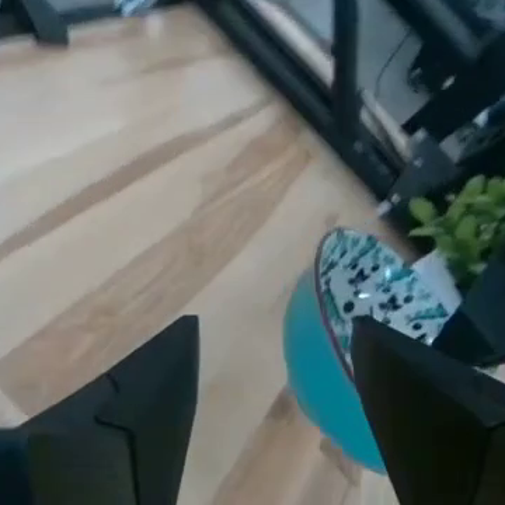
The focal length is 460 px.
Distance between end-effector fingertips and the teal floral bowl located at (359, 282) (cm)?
about 15.1 centimetres
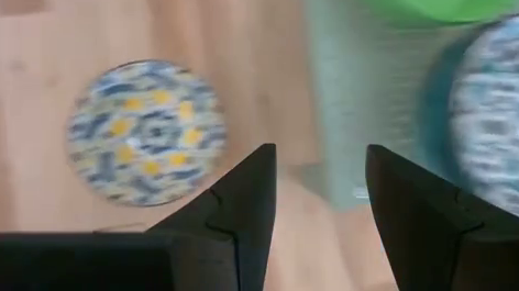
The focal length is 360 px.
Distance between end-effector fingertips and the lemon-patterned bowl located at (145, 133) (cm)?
about 27.1 centimetres
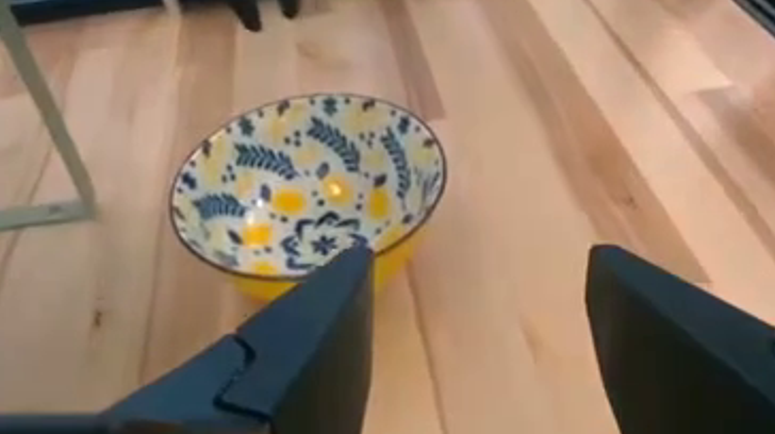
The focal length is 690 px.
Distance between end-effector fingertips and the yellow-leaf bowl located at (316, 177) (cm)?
about 25.4 centimetres
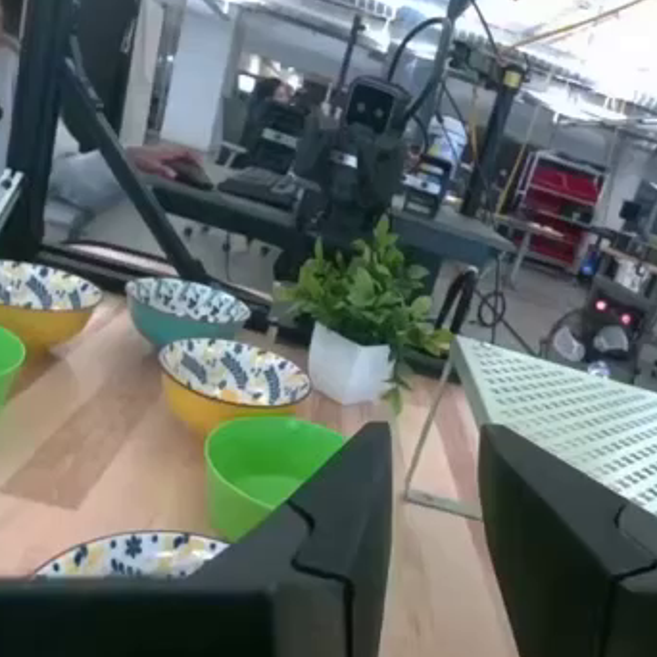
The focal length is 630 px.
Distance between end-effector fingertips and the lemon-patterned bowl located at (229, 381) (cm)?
about 44.4 centimetres
